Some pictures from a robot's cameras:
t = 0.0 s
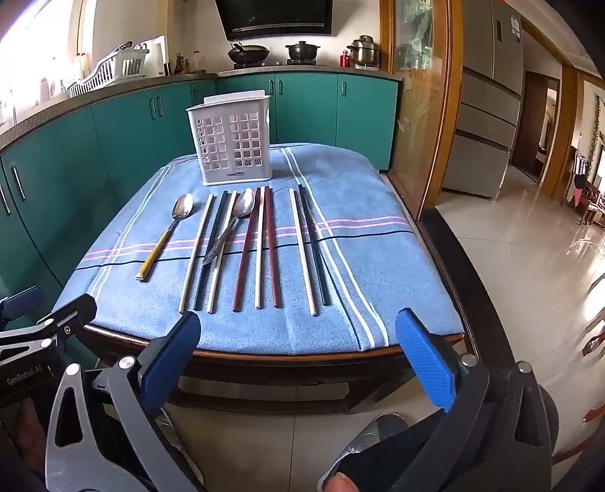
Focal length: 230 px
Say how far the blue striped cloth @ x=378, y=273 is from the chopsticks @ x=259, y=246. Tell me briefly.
About 14.2 cm apart.
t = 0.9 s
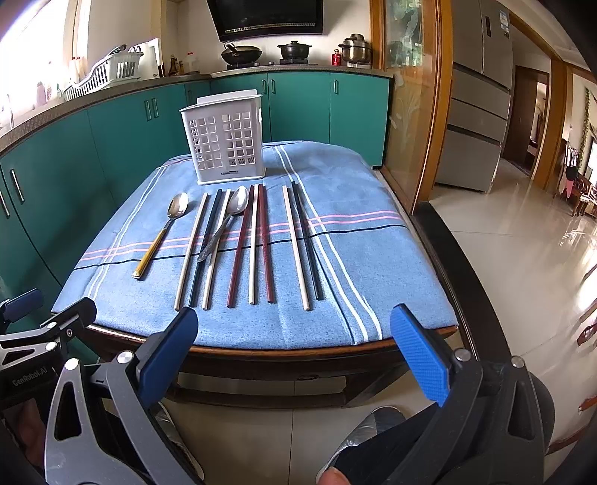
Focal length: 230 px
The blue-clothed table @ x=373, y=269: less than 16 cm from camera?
no
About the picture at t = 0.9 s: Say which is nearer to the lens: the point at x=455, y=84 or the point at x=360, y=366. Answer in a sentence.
I'd say the point at x=360, y=366.
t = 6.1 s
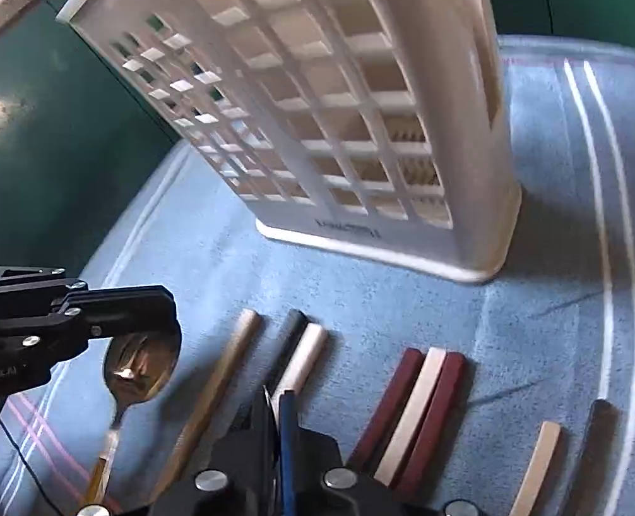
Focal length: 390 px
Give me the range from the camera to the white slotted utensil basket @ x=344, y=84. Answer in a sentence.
It's about 10.0 cm away.
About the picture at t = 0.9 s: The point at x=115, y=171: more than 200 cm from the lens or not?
no
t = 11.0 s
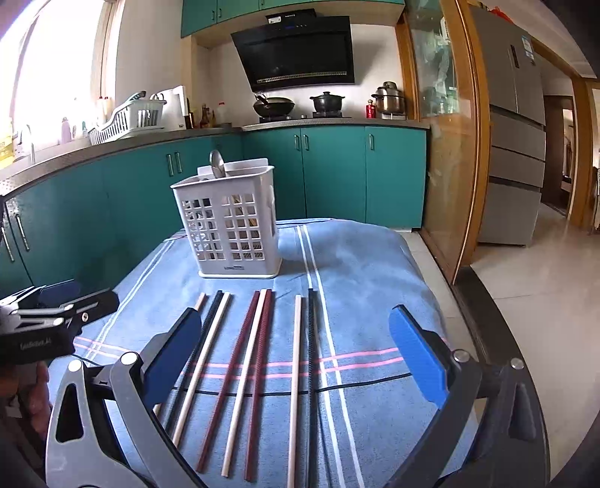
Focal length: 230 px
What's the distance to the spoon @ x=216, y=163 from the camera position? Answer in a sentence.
I'd estimate 31.7 cm.
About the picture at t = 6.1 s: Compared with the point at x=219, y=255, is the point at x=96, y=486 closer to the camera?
yes
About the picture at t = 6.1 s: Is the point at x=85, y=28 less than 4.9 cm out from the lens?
no
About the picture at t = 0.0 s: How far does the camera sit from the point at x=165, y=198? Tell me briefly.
Roughly 39.2 cm from the viewpoint.
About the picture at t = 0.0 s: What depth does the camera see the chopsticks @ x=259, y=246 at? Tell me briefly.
Depth: 28.0 cm.
